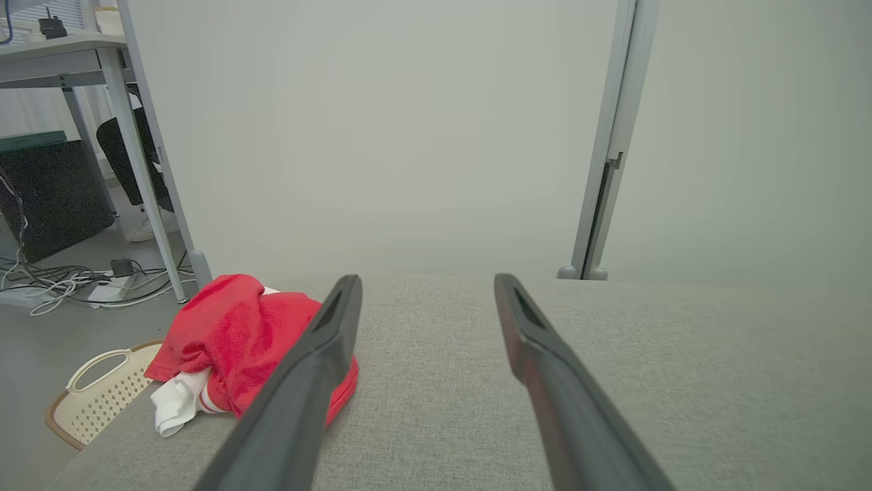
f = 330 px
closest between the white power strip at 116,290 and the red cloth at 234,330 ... The red cloth
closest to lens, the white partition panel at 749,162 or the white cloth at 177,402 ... The white cloth
